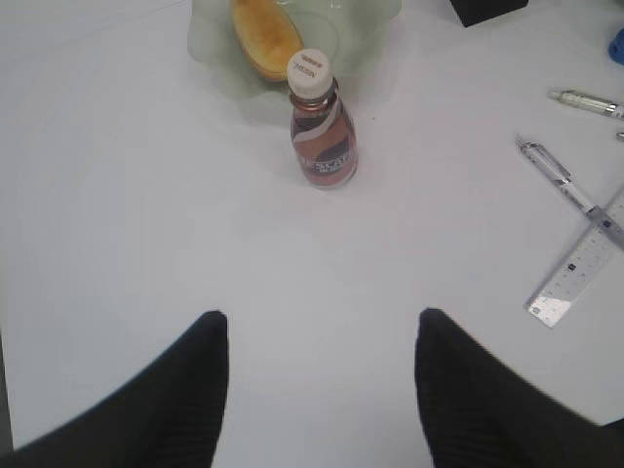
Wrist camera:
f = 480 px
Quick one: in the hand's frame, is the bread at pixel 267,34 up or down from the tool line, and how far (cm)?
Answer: For the arm to point straight at the bread at pixel 267,34, its up/down shift in the gripper's frame is 7.1 cm up.
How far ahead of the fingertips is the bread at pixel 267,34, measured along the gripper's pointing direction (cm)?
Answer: About 40.6 cm along the axis.
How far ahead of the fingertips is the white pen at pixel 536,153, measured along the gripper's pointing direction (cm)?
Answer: About 35.0 cm along the axis.
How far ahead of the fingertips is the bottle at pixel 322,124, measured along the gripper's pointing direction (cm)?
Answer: About 27.7 cm along the axis.
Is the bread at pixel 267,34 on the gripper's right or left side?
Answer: My answer: left.
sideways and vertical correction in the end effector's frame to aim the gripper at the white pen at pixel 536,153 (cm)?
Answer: Move the gripper 20.8 cm to the right and 3.5 cm down.
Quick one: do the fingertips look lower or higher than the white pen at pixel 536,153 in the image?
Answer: In the image, the fingertips appear lower than the white pen at pixel 536,153.
